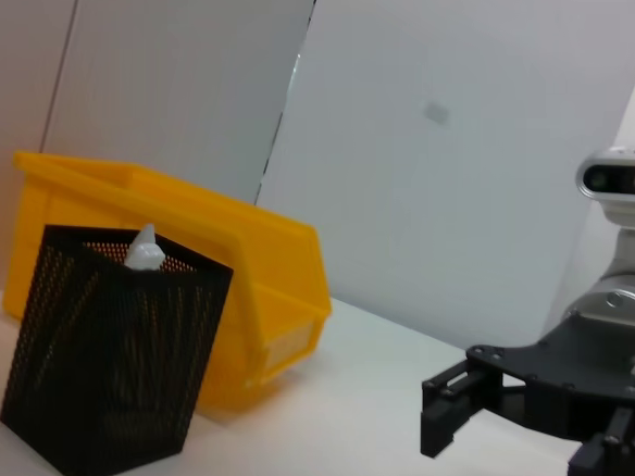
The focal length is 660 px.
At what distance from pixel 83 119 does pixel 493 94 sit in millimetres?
486

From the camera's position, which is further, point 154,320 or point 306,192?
point 306,192

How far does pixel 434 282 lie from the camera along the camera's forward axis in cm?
84.0

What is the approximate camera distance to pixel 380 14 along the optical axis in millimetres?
840

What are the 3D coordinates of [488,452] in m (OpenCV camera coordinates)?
(0.130, 0.164, 0.512)

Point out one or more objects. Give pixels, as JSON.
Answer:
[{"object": "yellow trash can", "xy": [253, 273]}]

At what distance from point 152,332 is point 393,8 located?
0.638 meters

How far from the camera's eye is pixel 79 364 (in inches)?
12.36

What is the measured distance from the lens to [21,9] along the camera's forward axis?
1.522 feet

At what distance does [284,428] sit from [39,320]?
183 mm

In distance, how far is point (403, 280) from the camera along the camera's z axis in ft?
2.787

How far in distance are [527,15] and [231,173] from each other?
0.397m

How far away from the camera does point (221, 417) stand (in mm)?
429

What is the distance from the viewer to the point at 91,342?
31.0 cm

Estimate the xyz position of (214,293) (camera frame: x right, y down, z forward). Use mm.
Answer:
(-54, 29, 346)

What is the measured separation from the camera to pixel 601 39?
0.774 meters

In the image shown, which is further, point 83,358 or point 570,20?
point 570,20

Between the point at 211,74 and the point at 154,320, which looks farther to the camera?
the point at 211,74
